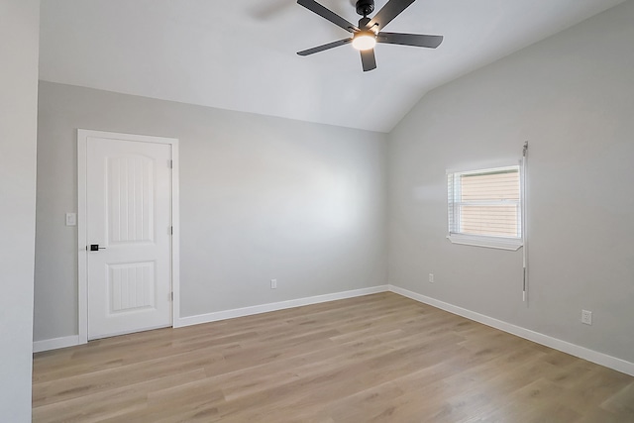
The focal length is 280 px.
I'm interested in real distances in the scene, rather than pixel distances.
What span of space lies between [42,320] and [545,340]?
16.5ft

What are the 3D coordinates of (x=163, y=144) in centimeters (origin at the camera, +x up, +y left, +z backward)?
(79, 179, -328)

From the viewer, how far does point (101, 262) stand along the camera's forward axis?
3.03 m

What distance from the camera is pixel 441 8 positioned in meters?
2.40

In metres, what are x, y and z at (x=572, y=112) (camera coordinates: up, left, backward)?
(0.94, -2.43, -2.67)

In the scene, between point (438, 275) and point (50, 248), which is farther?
point (438, 275)

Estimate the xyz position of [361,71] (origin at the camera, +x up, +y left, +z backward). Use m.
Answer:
(1.73, -0.55, -3.48)

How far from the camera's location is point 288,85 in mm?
3496

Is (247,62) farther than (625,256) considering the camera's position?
Yes

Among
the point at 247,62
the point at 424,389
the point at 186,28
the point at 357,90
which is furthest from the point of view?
the point at 357,90

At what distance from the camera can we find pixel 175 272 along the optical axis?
3.34 metres

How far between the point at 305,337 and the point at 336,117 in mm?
3015

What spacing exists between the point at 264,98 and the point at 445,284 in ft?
11.4

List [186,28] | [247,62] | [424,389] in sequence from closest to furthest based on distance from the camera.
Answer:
[424,389] < [186,28] < [247,62]

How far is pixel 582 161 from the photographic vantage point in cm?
260

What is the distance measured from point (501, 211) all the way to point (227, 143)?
346cm

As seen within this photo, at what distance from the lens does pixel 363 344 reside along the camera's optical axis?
9.46 ft

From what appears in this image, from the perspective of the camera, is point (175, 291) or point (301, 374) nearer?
point (301, 374)

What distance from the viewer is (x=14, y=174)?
140 cm

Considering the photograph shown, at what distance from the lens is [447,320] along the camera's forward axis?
3.49m

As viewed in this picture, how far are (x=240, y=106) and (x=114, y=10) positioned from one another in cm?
147

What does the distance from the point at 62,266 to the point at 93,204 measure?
686 millimetres

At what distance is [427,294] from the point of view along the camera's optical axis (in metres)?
4.14
